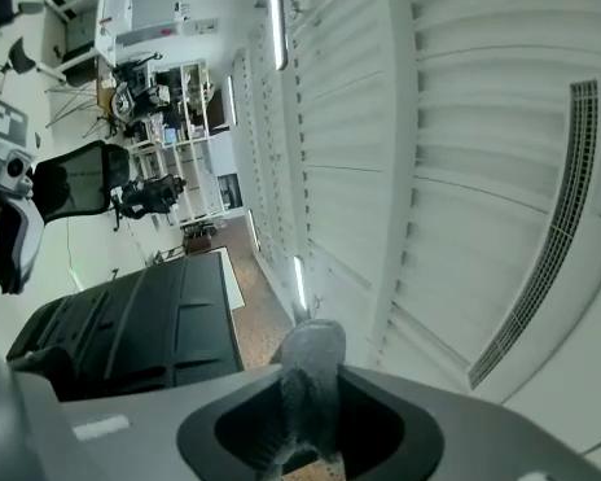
what is distance of the spot at pixel (279, 162) to the camera
I need it in feet. Just the number.
Answer: 11.6
The spot at pixel (324, 187) is less than 10 ft from camera, true? Reply YES or NO.
Answer: YES.
What's the depth of the spot at pixel (478, 390) in this frame? I need it in feet. Just the number.
Answer: 1.9
Of the two, the spot at pixel (162, 281) and the spot at pixel (271, 191), which is closest to the camera?
Answer: spot at pixel (162, 281)
Range to the spot at pixel (393, 209)? I need it in feet. Just the number.
Answer: 3.9
how far away is the spot at pixel (374, 344) from the spot at pixel (279, 162)
I need it in feet. Just the number.
Answer: 10.8
I'd like the distance from the camera to the spot at pixel (374, 344). I need it in feet. Just the number.
Answer: 5.8
